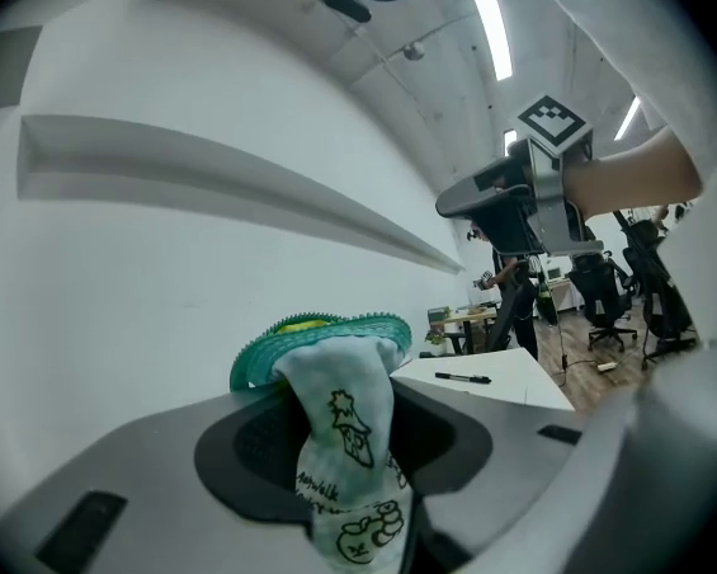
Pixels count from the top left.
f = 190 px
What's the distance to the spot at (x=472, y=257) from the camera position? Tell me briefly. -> Measured from the camera, the spot at (x=472, y=257) is 4.515 m away.
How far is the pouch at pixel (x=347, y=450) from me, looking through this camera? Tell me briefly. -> The z-distance from the camera to the pouch at pixel (x=347, y=450) is 0.078 m.
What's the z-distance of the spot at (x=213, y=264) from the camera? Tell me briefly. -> Seen from the camera, the spot at (x=213, y=264) lies at a depth of 0.482 m.
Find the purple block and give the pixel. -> I can't answer that: there isn't a purple block in the photo.
